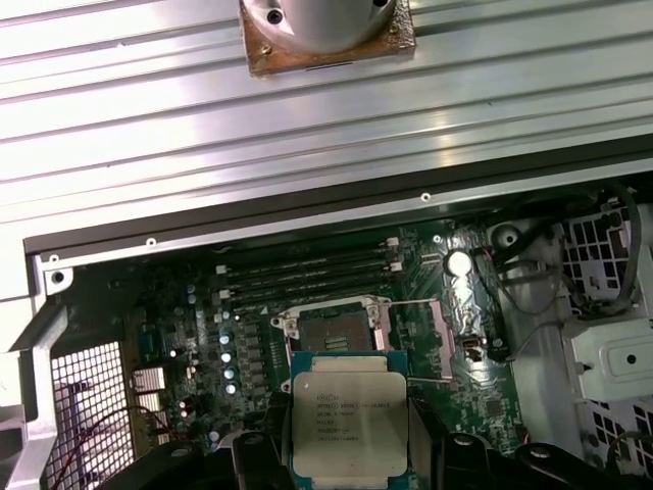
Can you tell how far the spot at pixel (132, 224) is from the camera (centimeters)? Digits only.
19.8

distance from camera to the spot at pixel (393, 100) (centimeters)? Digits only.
37.7

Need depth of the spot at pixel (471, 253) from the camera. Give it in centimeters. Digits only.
34.5

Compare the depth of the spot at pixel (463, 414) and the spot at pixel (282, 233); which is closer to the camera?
spot at pixel (282, 233)

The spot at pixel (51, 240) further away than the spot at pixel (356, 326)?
nope

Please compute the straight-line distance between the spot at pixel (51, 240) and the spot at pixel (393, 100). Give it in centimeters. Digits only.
29.9

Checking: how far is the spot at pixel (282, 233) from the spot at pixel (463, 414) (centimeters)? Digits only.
24.0

